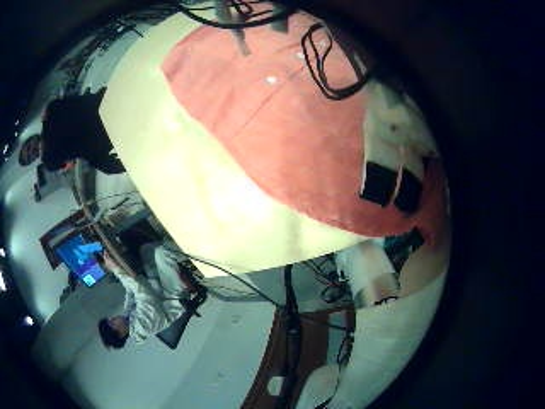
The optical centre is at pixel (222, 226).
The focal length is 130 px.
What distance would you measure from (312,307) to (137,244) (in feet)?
7.703

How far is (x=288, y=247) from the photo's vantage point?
9.02 inches

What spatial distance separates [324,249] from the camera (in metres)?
0.197

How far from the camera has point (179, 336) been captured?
840mm

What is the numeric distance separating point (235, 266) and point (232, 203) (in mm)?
172

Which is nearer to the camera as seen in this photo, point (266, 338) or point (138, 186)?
point (138, 186)

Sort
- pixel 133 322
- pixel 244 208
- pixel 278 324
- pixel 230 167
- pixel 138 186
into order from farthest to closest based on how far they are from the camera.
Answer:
1. pixel 278 324
2. pixel 133 322
3. pixel 138 186
4. pixel 244 208
5. pixel 230 167

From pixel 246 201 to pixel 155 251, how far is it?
0.963m

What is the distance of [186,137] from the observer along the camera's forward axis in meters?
0.196

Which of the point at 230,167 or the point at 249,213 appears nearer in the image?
the point at 230,167

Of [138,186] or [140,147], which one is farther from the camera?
[138,186]

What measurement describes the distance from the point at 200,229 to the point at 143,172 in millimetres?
212

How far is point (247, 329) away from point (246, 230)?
5.251 feet

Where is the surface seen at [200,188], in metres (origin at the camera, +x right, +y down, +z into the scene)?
(-0.044, -0.076, 0.242)

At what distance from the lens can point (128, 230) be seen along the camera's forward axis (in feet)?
5.177

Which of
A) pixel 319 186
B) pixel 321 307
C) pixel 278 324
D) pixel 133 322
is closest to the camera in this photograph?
pixel 319 186

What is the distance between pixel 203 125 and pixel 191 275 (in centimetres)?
115.4

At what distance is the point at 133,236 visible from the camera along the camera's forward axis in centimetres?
160.7

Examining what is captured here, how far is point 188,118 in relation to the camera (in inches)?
6.90

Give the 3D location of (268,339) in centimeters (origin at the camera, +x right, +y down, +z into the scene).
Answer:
(48.1, 119.5, 100.6)

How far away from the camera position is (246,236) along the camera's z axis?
257mm

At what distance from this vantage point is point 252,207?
21.8 centimetres

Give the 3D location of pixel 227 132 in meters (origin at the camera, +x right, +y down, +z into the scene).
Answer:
(0.007, -0.132, 0.152)
